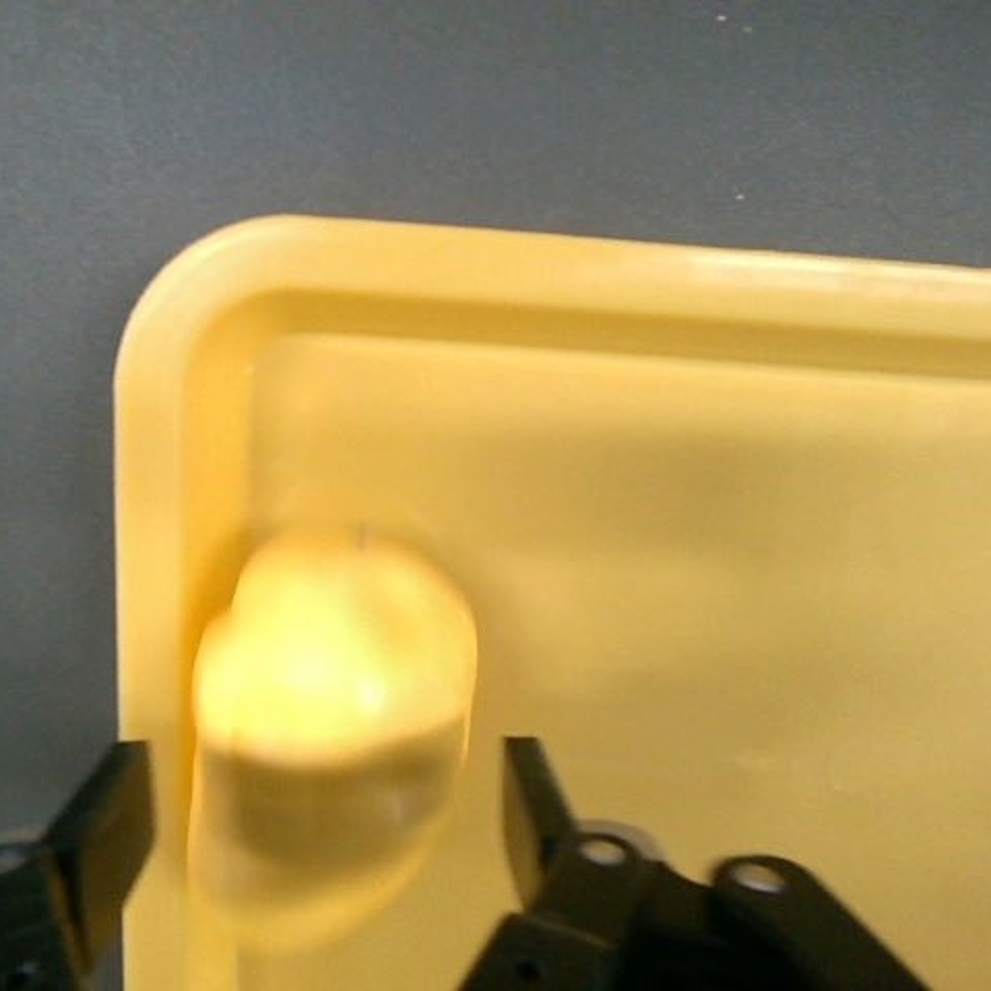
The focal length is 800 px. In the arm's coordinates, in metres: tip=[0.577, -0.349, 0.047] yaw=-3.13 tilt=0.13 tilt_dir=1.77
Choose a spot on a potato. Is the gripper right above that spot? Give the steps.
Potato: pixel (333, 713)
Spot straight below the gripper: (327, 806)
Offset right in the image ≈ 0.002 m
Offset up in the image ≈ 0.022 m
Image right, in the arm's axes = (cos(yaw), sin(yaw)) = (cos(-3.13), sin(-3.13)) = (-1.000, -0.012)
Image up, in the arm's axes = (-sin(yaw), cos(yaw)) = (0.012, -1.000)
Move = offset right × image right + offset up × image up = 0.002 × (-1.000, -0.012) + 0.022 × (0.012, -1.000) = (-0.002, -0.022) m
Target = tip + move = (0.577, -0.349) + (-0.002, -0.022) = (0.575, -0.371) m
Length of the move = √((-0.002)² + (-0.022)²) = 0.022 m
Lined up (within 0.02 m)? 0.022 ≥ 0.02, so no
